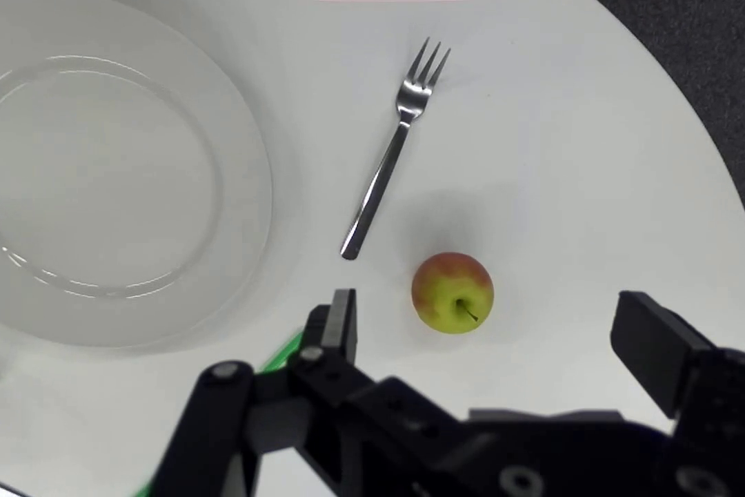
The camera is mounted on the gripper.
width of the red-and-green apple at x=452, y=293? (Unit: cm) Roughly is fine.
7 cm
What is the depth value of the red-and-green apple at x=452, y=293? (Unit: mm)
369 mm
